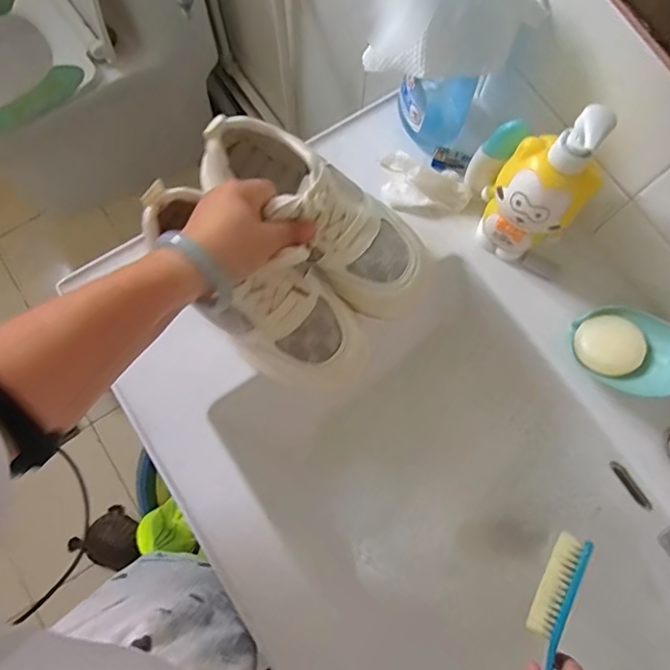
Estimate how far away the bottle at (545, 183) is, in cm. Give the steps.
Edges: (610, 108), (490, 252)
True span ~ 17.0 cm
Span in the image = sqrt((610 - 490)**2 + (252 - 108)**2) = 187 px
Focal length ~ 500 px
Distance from the camera = focal length * true span / span in the image = 500 * 17.0 / 187 = 45.5 cm
